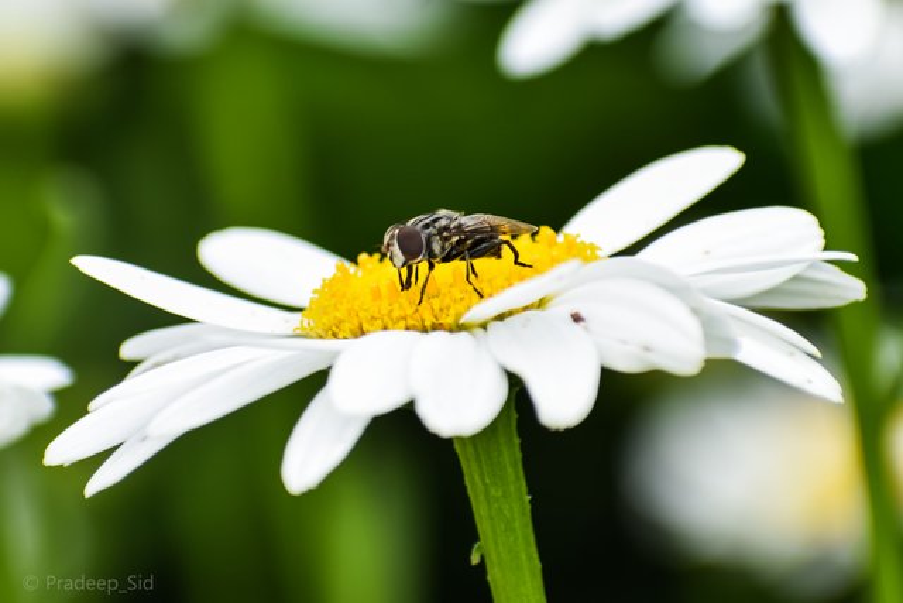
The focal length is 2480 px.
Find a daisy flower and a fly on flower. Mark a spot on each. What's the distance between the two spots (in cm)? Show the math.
Daisy flower: pixel (463, 328), depth ≈ 13.8 cm
Fly on flower: pixel (450, 243), depth ≈ 14.9 cm
Gap across the image ≈ 0.5 cm
Depth gap = 14.9 - 13.8 = 1.1 cm
Total distance = sqrt(gap across the image^2 + depth gap^2) = sqrt(0.5^2 + 1.1^2) = 1.2 cm
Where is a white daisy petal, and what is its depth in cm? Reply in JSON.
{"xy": [188, 298], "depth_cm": 14.9}
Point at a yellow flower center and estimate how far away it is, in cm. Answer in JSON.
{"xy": [442, 297], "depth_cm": 14.1}
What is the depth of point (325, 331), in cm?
14.4
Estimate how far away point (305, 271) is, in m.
0.164
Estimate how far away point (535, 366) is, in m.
0.127
